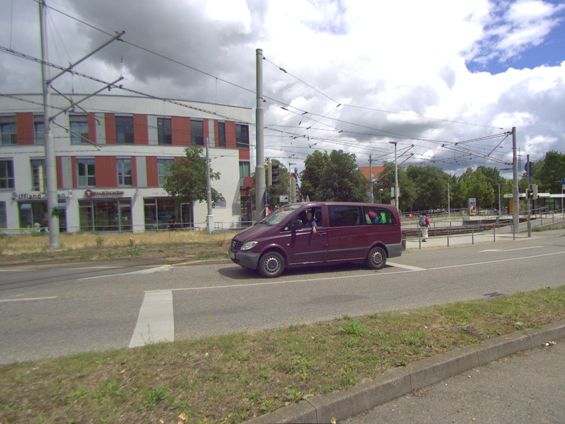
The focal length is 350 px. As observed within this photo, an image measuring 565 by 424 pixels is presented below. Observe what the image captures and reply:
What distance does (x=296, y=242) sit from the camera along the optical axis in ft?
28.7

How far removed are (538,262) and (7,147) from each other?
41.8 meters

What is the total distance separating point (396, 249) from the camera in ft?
33.2

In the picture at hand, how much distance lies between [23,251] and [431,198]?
1958 inches

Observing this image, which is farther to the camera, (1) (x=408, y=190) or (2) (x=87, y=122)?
(1) (x=408, y=190)

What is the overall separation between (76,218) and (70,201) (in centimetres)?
166

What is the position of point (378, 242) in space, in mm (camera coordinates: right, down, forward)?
(2744, 839, 9778)

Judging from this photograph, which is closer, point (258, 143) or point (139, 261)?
point (139, 261)

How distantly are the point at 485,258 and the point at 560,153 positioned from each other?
83.1 meters

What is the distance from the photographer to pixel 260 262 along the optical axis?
8.70 metres

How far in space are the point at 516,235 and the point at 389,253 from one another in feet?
45.4

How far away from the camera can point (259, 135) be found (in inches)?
492

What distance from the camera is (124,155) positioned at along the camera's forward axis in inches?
1380

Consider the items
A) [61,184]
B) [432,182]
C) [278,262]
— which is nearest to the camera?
[278,262]

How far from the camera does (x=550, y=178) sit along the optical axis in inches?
2891

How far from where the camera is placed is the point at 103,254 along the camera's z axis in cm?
1252

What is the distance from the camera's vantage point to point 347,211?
36.6ft

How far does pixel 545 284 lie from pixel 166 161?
3442cm

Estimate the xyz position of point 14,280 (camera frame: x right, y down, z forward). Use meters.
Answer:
(-6.05, 1.50, 8.30)

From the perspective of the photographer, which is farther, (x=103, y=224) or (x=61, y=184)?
(x=103, y=224)

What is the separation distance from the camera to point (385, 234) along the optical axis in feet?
32.4

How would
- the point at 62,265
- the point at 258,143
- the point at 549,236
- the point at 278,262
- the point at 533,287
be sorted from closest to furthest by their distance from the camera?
1. the point at 533,287
2. the point at 278,262
3. the point at 62,265
4. the point at 258,143
5. the point at 549,236

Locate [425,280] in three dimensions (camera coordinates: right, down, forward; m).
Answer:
(3.33, 1.54, 7.88)
